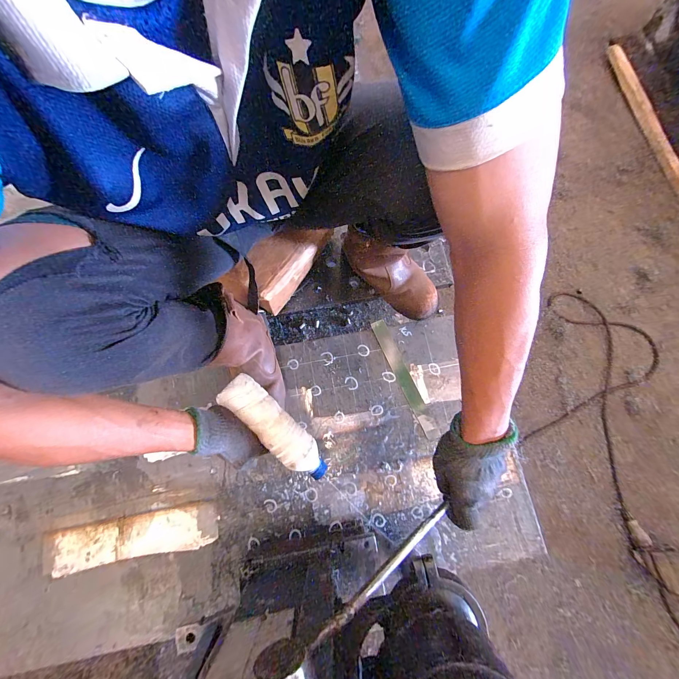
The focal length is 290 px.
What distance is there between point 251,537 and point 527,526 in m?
0.54

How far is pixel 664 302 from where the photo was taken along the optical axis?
4.829ft

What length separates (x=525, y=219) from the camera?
0.21 meters

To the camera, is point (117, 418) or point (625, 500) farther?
point (625, 500)

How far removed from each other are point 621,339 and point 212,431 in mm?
1845

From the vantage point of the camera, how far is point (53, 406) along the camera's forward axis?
27.6cm

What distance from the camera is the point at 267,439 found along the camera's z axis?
46.7cm

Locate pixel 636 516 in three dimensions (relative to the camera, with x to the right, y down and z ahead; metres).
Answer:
(1.258, 0.752, 1.233)

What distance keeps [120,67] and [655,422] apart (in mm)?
2028

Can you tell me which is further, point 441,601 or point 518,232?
point 441,601

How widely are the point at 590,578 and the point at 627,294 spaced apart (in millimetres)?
1290

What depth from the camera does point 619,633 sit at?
1.17 meters

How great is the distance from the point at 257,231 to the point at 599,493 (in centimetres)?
169.4

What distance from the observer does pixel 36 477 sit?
0.57 metres

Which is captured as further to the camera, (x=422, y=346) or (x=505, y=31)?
(x=422, y=346)

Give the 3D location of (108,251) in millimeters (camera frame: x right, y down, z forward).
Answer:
(-197, -75, 247)

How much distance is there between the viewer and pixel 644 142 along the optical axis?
5.263 feet

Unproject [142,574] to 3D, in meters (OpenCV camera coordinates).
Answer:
(-0.371, 0.443, 0.547)

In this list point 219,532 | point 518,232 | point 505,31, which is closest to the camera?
point 505,31

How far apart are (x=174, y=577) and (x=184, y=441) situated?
1.211 feet

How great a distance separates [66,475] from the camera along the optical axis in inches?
22.68

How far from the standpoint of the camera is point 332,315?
103.6 cm

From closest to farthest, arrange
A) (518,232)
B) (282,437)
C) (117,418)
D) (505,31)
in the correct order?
(505,31) < (518,232) < (117,418) < (282,437)
